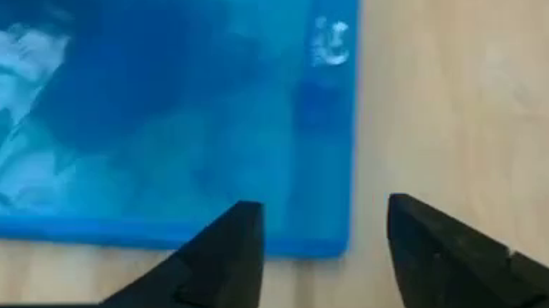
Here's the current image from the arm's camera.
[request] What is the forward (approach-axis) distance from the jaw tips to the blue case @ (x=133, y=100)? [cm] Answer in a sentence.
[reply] Measured along the approach axis, the fingertips are short of the blue case @ (x=133, y=100) by 6 cm.
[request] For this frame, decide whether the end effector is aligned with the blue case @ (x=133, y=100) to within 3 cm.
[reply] no
